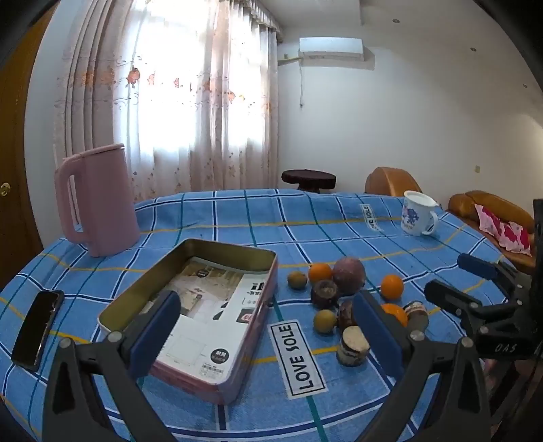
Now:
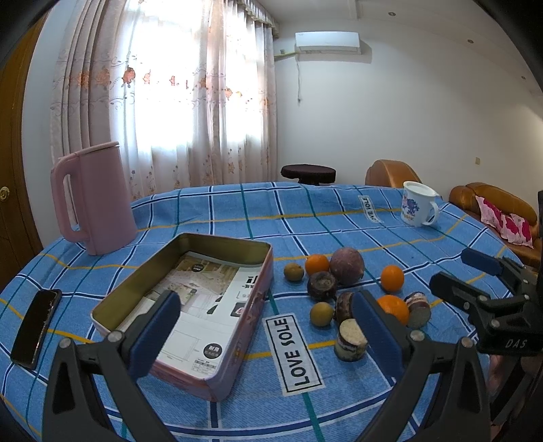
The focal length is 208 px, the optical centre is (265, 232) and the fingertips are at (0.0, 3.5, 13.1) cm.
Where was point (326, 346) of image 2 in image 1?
[329, 351]
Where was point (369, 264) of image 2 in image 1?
[369, 272]
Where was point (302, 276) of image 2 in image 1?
[305, 283]
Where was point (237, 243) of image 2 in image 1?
[242, 250]
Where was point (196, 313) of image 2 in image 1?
[202, 319]
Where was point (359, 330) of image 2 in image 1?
[362, 336]
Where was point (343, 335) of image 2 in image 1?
[345, 341]
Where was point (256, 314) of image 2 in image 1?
[261, 320]
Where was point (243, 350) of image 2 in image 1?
[249, 355]
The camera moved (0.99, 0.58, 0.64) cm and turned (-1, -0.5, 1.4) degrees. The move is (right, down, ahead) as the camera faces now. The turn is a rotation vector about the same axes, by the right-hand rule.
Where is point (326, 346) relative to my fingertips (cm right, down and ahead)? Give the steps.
In image 1: (329, 351)
Lens distortion: too large to triangulate
Depth ≈ 17.9 cm
Right of the camera ≈ 6.1 cm
Down from the camera ≈ 11.3 cm
From the fingertips = (right, down, depth) − fingertips = (6.1, 11.3, 17.9) − (0.0, 3.5, 13.1) = (6.1, 7.8, 4.8) cm
Would closing now pinch that exact spot? no
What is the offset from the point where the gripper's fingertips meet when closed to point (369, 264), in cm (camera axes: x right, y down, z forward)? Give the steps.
In image 1: (369, 272)
Lens distortion: too large to triangulate
Depth ≈ 30.2 cm
Right of the camera ≈ 16.6 cm
Down from the camera ≈ 5.0 cm
From the fingertips = (right, down, depth) − fingertips = (16.6, 5.0, 30.2) − (0.0, 3.5, 13.1) = (16.6, 1.5, 17.1) cm
Would closing now pinch that exact spot? no
